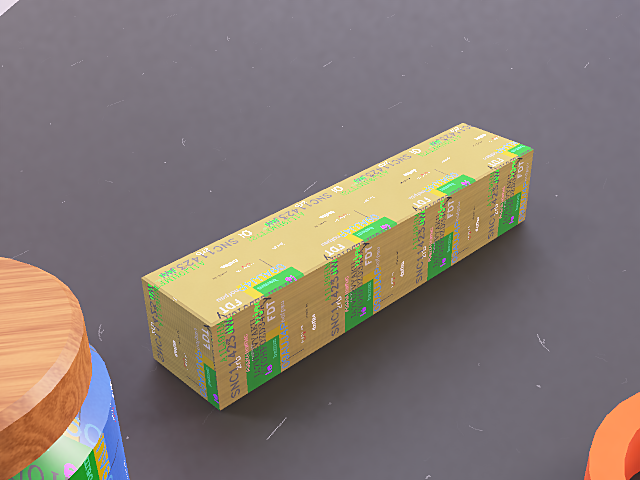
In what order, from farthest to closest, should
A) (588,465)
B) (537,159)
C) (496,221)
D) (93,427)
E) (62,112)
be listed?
1. (62,112)
2. (537,159)
3. (496,221)
4. (588,465)
5. (93,427)

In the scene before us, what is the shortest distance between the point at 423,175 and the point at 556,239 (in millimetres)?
76

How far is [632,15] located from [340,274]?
0.459 metres

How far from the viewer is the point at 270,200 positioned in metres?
0.439

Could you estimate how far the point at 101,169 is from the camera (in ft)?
1.545

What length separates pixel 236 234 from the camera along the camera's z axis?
33.7cm

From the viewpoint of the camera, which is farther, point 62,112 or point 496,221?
point 62,112

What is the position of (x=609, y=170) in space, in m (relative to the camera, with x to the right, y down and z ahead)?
(0.153, -0.037, 0.460)

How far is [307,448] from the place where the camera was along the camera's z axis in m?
0.294

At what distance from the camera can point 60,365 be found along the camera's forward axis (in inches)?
6.39

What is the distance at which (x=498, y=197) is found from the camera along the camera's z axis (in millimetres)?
391

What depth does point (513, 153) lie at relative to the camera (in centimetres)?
39.2

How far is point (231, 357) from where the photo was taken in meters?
0.303

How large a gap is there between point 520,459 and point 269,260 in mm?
112

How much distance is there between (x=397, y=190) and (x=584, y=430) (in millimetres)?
123

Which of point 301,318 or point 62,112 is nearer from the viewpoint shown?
point 301,318

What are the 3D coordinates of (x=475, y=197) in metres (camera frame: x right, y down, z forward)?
(0.067, -0.018, 0.377)
